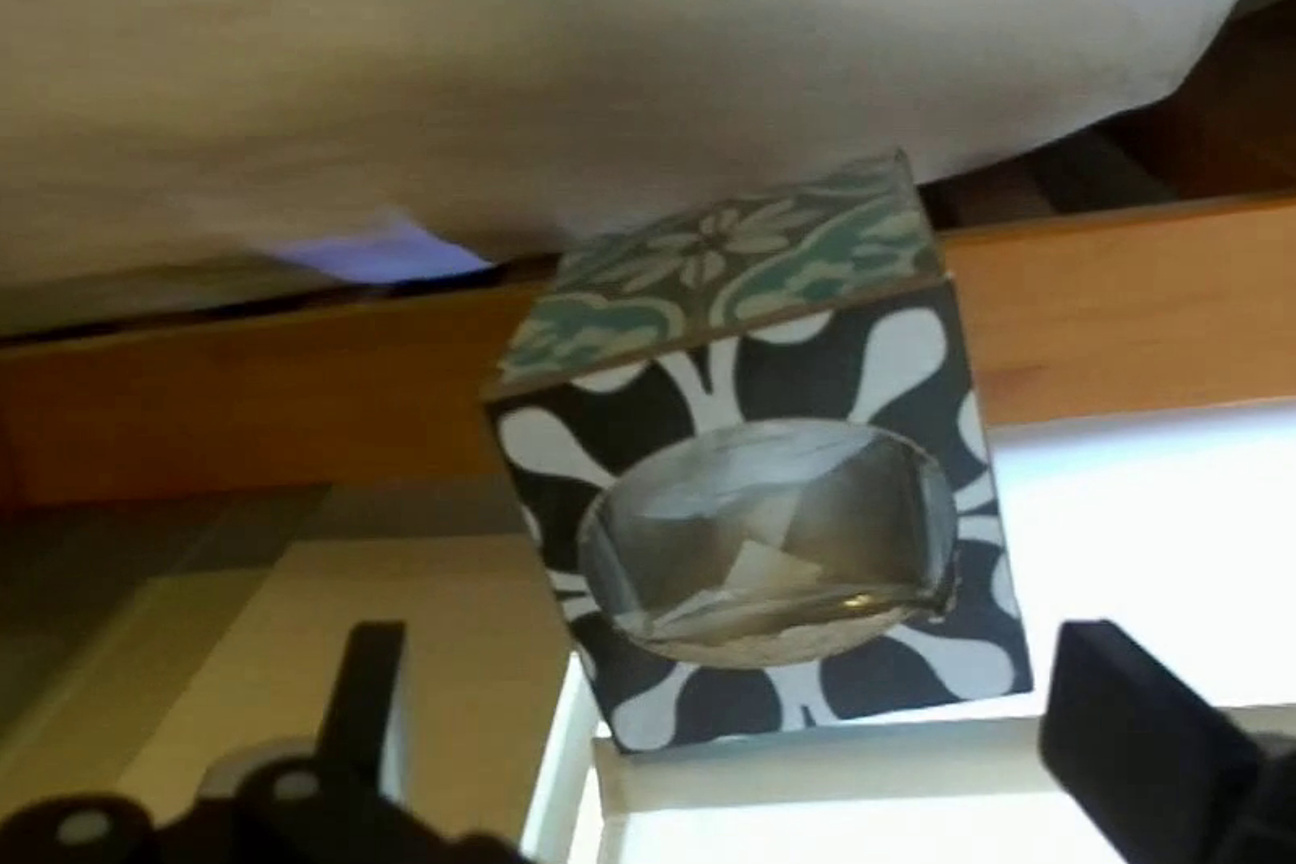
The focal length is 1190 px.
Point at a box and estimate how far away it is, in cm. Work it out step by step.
Position in the image: (732, 404)
Opposite edges: (525, 516), (978, 418)
Apparent size = √((978 − 525)² + (516 − 418)²) = 463 px
Actual size ≈ 10.9 cm
Distance from the camera = focal length × actual size ÷ apparent size = 1190 × 10.9 ÷ 463 = 28.0 cm
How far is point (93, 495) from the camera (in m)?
0.48
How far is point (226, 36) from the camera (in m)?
0.49
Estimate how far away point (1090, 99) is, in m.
0.47
